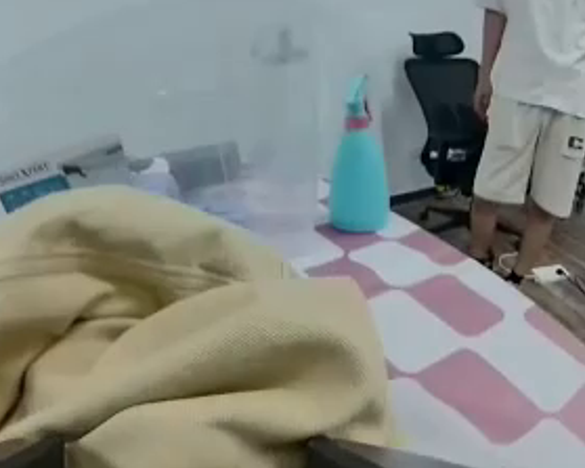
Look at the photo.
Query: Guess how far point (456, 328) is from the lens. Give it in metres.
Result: Roughly 0.292 m from the viewpoint.
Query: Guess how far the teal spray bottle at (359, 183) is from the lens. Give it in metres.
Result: Roughly 0.430 m from the viewpoint.
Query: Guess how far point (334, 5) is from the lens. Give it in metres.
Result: Roughly 1.695 m from the viewpoint.
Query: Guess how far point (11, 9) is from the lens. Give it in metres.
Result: Roughly 0.977 m from the viewpoint.
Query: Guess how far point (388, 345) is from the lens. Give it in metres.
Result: Roughly 0.275 m from the viewpoint.
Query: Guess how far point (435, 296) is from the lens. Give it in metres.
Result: Roughly 0.333 m from the viewpoint.
